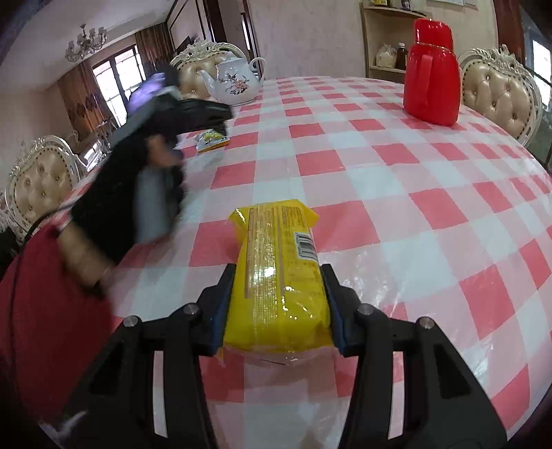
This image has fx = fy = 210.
Q1. Which one is less deep in the scene, pixel 299,373 or pixel 214,276?
A1. Pixel 299,373.

Q2. I need to know if pixel 180,276 is closer than 10 centimetres to the camera. Answer yes or no.
A2. No.

Q3. Give an estimate of the distance between the red thermos jug @ 431,69 and pixel 206,91. I need it in centimeters.
A3. 114.3 centimetres.

